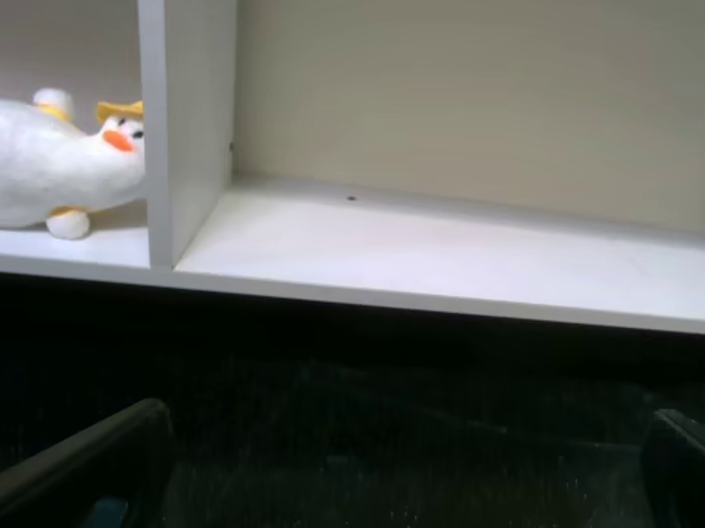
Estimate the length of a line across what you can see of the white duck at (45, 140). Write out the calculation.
Real size ≈ 9.1 cm
Opposite edges: (32, 224), (54, 89)
Size in pixels = sqrt((54 - 32)^2 + (224 - 89)^2) = 137 px
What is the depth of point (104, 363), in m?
0.36
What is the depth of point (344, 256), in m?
0.36
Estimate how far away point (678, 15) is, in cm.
44.2
